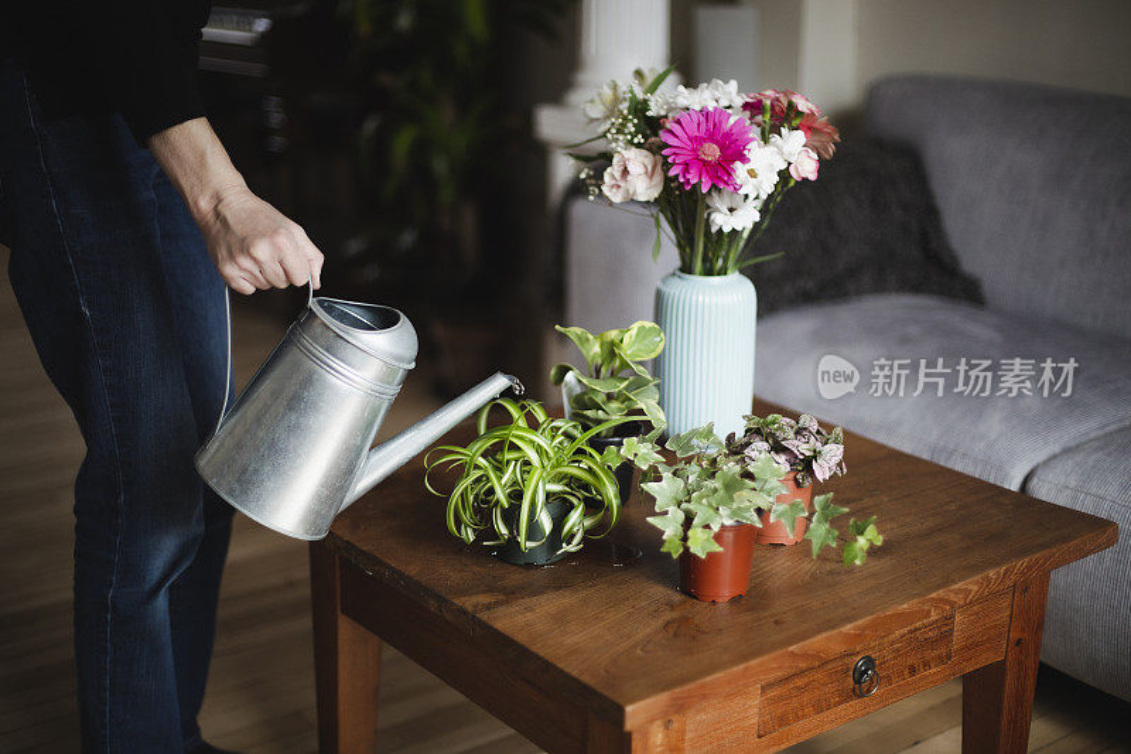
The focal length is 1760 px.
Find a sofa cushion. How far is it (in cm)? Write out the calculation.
Position in the image: (858, 232)
Endpoints: (754, 252), (940, 221)
Apparent size = √((940 - 754)² + (252 - 221)²) = 189 px
Actual size ≈ 32.7 cm
Distance = focal length × actual size / apparent size = 1760 × 32.7 / 189 = 304.5 cm
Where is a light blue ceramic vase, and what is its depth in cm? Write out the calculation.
Position in the image: (706, 350)
Endpoints: (704, 423), (707, 276)
Apparent size = √((707 - 704)² + (423 - 276)²) = 147 px
Actual size ≈ 17.6 cm
Distance = focal length × actual size / apparent size = 1760 × 17.6 / 147 = 210.7 cm
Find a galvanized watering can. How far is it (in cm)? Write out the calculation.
Position in the image: (324, 418)
Endpoints: (225, 500), (414, 344)
Apparent size = √((414 - 225)² + (500 - 344)²) = 245 px
Actual size ≈ 24.5 cm
Distance = focal length × actual size / apparent size = 1760 × 24.5 / 245 = 176.0 cm
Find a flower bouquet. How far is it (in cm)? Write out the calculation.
Position in the image: (706, 217)
Endpoints: (703, 84), (720, 432)
Apparent size = √((720 - 703)² + (432 - 84)²) = 348 px
Actual size ≈ 41.2 cm
Distance = focal length × actual size / apparent size = 1760 × 41.2 / 348 = 208.4 cm
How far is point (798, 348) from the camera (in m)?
2.794
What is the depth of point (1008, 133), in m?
3.013
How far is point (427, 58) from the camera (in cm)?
393.9
